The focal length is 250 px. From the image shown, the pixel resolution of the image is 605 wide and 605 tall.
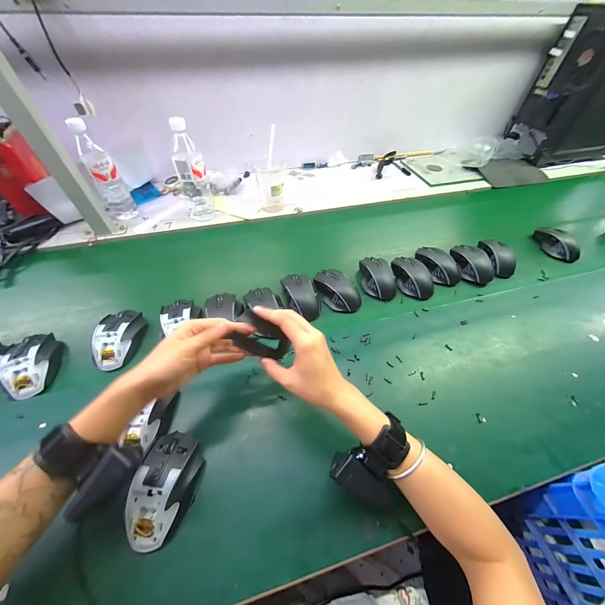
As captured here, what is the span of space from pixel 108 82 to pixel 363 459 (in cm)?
91.6

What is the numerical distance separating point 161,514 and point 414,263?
59.1 centimetres

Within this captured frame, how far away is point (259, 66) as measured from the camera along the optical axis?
2.305 feet

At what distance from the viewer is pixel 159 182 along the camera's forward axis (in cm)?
81.0

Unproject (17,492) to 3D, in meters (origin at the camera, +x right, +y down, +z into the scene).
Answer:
(-0.255, 0.170, 0.228)

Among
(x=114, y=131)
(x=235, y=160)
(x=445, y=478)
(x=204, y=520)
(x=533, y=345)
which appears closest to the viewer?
(x=445, y=478)

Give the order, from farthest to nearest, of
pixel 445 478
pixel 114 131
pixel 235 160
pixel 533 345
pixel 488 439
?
pixel 235 160 → pixel 114 131 → pixel 533 345 → pixel 488 439 → pixel 445 478

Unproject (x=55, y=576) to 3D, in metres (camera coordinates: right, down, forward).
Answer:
(-0.273, 0.302, 0.281)

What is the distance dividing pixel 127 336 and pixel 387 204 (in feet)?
2.49

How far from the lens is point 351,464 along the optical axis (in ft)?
0.93

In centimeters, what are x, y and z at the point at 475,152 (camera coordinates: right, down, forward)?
(60.8, -52.9, 89.7)

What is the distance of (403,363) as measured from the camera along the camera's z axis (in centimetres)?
44.1

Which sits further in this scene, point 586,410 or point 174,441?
point 586,410

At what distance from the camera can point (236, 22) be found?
62.3 centimetres

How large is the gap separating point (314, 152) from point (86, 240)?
73.0 centimetres

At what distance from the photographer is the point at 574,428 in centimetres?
38.9

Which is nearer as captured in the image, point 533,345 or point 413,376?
point 413,376

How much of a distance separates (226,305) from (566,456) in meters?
0.57

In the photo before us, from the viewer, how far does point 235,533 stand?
303 millimetres

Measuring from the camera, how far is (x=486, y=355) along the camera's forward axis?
1.504ft

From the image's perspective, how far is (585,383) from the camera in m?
0.43

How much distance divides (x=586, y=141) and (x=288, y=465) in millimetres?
1335

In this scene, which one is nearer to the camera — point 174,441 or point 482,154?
point 174,441
